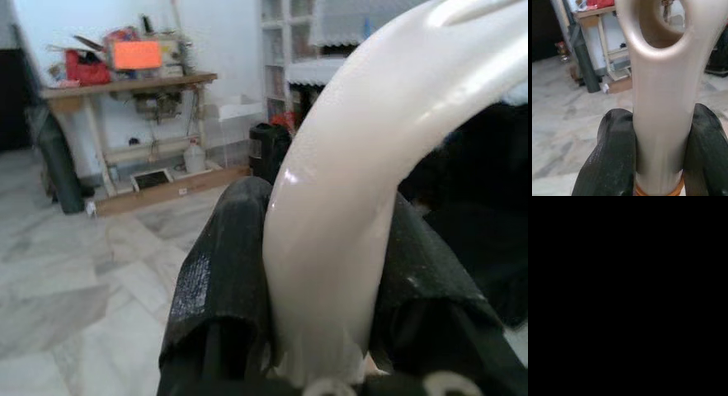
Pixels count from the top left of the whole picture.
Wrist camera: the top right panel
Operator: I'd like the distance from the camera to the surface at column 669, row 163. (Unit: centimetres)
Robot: About 8.2 cm.
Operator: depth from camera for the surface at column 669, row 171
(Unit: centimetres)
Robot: About 8.5 cm.
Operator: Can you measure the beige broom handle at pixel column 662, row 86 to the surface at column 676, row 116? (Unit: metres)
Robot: About 0.012 m.
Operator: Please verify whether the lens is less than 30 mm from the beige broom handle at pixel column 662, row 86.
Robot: Nope.
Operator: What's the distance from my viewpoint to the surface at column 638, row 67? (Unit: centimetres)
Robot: About 6.5 cm.
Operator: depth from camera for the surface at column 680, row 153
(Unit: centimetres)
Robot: About 8.0 cm.
